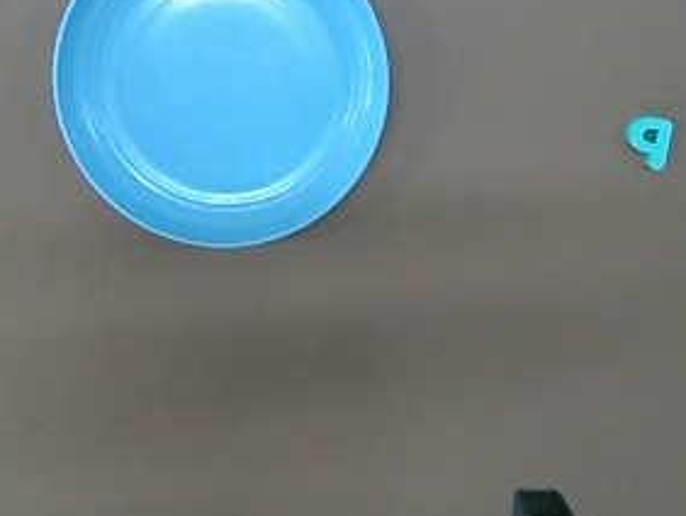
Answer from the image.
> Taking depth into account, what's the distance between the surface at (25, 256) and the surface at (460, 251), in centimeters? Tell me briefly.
I'd say 27.5 cm.
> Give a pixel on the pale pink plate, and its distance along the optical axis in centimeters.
I can't spot any pale pink plate.
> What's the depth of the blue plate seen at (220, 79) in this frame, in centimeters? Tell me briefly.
Roughly 56.1 cm from the viewpoint.
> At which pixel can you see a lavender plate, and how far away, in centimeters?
I can't answer that: there isn't a lavender plate in the photo.
